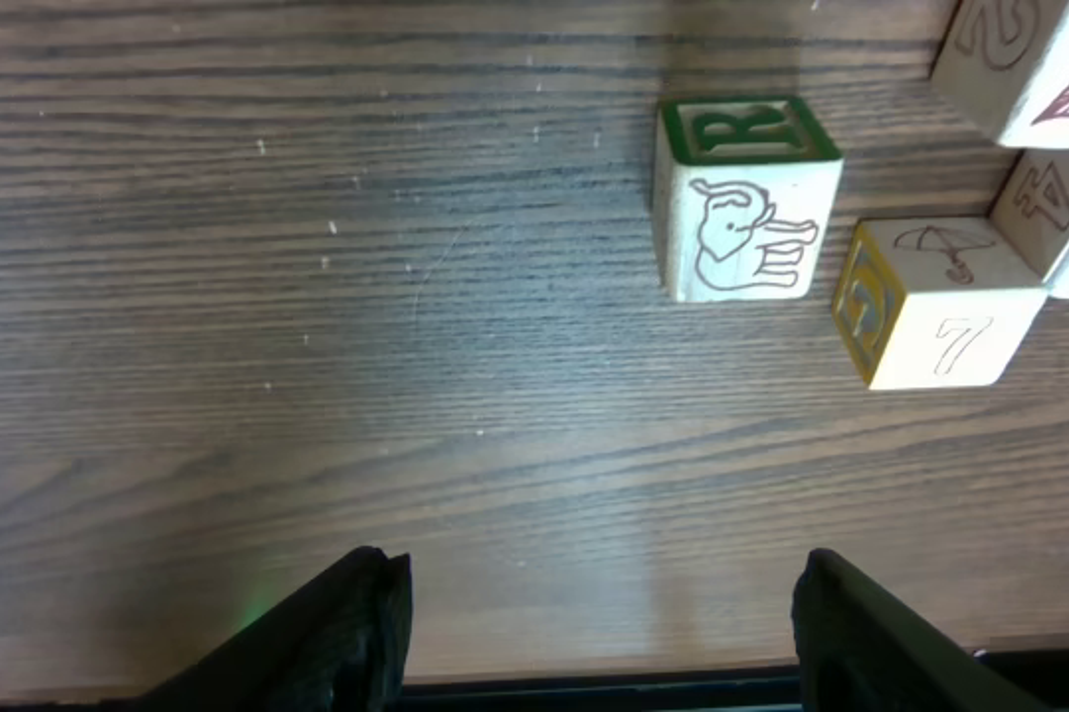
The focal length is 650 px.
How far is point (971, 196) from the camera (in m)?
0.15
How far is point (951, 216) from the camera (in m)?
0.15
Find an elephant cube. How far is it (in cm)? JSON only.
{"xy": [747, 175], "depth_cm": 11.1}
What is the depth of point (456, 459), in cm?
21.3
